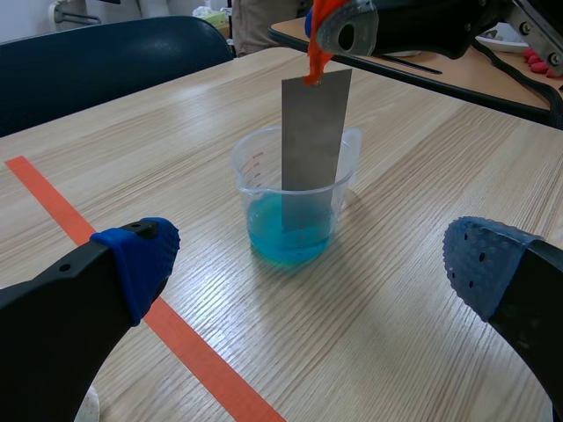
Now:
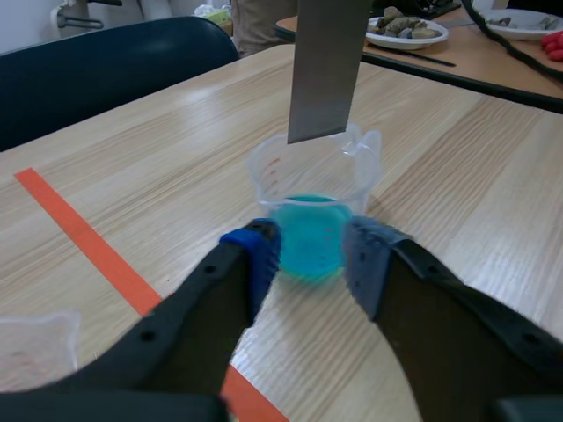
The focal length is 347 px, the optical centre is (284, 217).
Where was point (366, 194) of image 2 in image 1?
[342, 187]
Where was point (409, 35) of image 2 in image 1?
hidden
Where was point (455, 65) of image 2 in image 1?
[441, 73]
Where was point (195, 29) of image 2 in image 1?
[190, 29]
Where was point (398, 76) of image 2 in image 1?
[386, 81]
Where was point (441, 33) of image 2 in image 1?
hidden
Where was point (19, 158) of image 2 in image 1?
[11, 146]
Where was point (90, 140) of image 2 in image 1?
[82, 131]
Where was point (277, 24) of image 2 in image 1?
[272, 27]
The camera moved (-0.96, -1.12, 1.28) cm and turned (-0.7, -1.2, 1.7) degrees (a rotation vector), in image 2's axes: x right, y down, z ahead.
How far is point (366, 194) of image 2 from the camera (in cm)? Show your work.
Same point in image 1: (342, 187)
Lens distortion: small
Corrected for the turn = (342, 187) rotated by (0.7, 1.2, -1.7) degrees = (349, 181)
Parallax in x = 349 - 366 = -17 px
Pixels from centre = 349 - 284 = 65 px
Depth = (focal length * move right - pixels from centre * move ahead) / parallax = (347 * (-0.96) - 65 * 1.28) / (-17) = (-333.12 - 83.2) / (-17) = -416.32 / (-17) = 24.5 cm
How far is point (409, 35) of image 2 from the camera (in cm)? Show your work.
Same point in image 1: hidden, so can't triangulate
Estimated depth ≈ 63.4 cm
